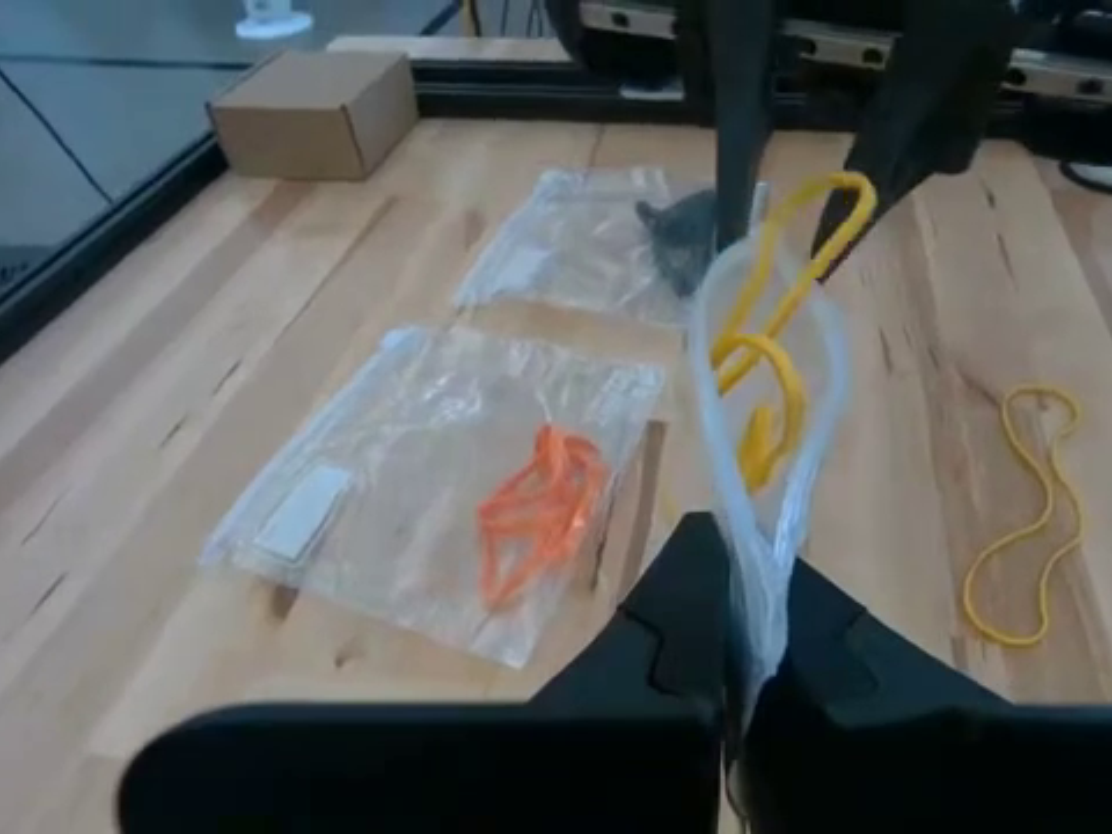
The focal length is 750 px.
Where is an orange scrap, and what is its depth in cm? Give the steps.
Pixel: (538, 508)
Edge pixels: (480, 588), (592, 446)
Size in pixels = √((592 − 480)² + (588 − 446)²) = 181 px
True size ≈ 7.9 cm
Depth = focal length × true size / size in pixels = 750 × 7.9 / 181 = 32.7 cm
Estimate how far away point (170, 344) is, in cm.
40.4
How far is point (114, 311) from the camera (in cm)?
42.9
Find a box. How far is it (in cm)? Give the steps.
Pixel: (311, 116)
Edge pixels: (211, 115), (415, 115)
Size in pixels = 415 − 211 = 204 px
True size ≈ 14.0 cm
Depth = focal length × true size / size in pixels = 750 × 14.0 / 204 = 51.5 cm
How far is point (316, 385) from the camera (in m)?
0.378
